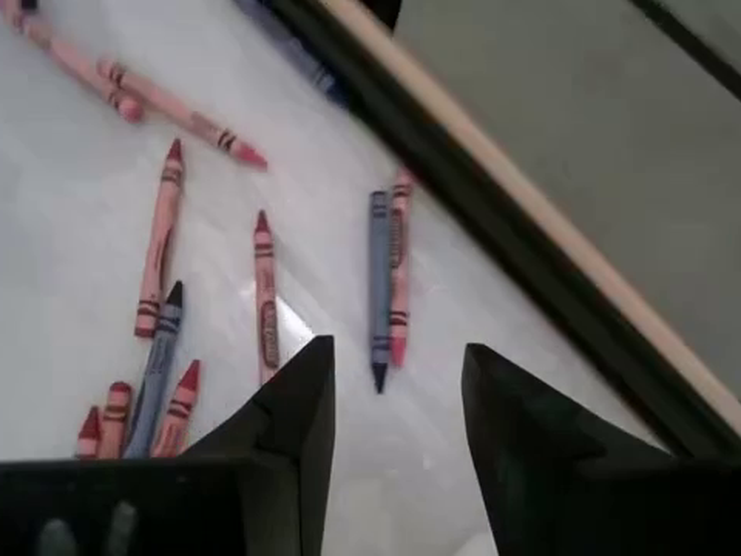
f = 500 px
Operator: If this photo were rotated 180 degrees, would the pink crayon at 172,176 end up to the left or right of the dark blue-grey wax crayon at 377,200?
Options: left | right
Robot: right
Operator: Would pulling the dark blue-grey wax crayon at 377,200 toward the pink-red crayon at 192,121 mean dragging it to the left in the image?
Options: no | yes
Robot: yes
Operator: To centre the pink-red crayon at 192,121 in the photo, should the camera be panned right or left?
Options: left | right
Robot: left
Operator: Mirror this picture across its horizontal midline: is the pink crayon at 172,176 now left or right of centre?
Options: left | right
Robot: left
